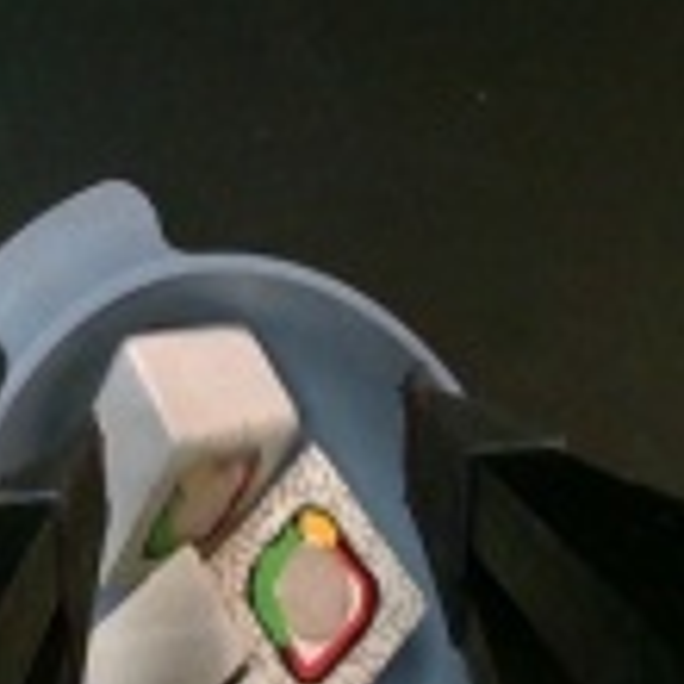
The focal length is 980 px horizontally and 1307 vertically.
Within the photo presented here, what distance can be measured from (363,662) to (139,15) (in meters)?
0.148

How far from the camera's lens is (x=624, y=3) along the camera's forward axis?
0.311 metres

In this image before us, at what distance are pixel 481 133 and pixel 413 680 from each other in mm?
123

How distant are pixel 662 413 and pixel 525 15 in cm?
9.8

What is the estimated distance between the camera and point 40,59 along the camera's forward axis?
0.260m

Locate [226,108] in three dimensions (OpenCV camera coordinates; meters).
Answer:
(-0.032, -0.049, 0.269)

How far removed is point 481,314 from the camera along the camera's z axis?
0.270m

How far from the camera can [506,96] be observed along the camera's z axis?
291 millimetres

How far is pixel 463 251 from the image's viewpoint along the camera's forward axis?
274 millimetres

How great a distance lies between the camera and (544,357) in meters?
0.271

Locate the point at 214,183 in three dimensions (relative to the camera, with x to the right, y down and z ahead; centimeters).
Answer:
(-3.5, -3.2, 26.2)

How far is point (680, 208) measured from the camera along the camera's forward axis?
0.294 m

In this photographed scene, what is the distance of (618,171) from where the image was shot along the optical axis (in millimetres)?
293

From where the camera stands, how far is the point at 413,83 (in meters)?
0.285

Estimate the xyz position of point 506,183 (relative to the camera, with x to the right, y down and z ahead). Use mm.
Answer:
(46, -34, 283)
